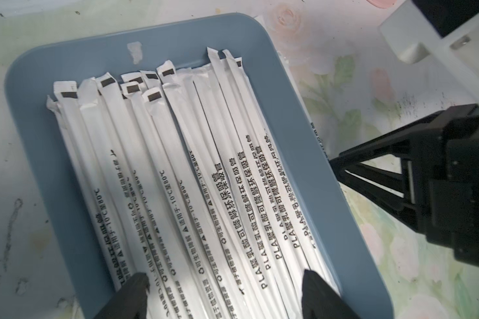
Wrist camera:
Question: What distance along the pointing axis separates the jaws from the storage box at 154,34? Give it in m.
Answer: 0.11 metres.

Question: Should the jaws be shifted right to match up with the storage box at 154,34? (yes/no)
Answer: No.

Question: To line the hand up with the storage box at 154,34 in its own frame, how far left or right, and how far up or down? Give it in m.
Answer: Go 0.05 metres to the left and 0.09 metres up.

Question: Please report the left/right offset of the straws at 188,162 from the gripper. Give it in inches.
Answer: 1 inch to the left.

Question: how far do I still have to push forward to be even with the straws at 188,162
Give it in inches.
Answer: 4 inches.

